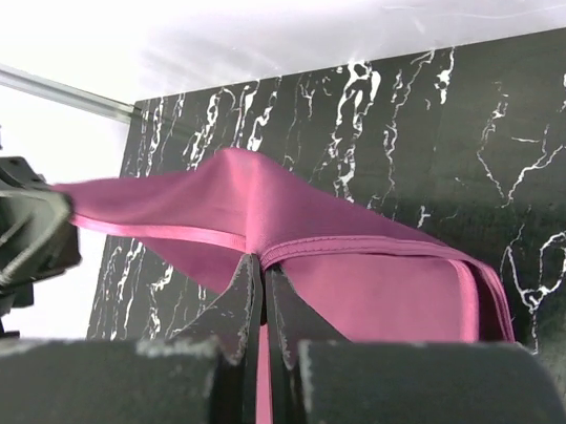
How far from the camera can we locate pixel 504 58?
286mm

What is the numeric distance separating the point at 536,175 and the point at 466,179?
43 mm

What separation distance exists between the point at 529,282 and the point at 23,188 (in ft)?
1.122

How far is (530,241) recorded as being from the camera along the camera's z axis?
0.257 m

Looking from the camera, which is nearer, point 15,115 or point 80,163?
point 15,115

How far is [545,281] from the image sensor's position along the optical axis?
0.814 feet

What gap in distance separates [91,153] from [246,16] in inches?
21.16

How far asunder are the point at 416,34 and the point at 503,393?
1.059ft

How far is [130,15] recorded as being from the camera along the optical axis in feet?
1.225

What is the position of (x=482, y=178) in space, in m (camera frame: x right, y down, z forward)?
(0.136, -0.023, 0.284)

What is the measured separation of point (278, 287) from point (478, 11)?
0.248 meters

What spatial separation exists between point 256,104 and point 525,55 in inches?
10.99

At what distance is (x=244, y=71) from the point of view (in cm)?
46.7

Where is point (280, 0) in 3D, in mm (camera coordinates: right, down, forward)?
(-2, -154, 298)

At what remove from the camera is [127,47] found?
1.520 feet

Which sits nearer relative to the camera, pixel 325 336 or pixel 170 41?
pixel 325 336

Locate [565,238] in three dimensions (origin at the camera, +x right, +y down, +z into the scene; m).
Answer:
(0.166, 0.016, 0.245)

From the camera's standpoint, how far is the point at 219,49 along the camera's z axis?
1.367 feet

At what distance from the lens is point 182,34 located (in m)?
0.395

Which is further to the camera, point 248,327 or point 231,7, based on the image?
point 231,7

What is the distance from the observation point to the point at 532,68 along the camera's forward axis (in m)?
0.272

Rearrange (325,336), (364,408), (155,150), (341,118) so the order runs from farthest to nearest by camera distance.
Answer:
(155,150)
(341,118)
(325,336)
(364,408)

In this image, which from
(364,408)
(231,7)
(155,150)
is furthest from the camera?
(155,150)
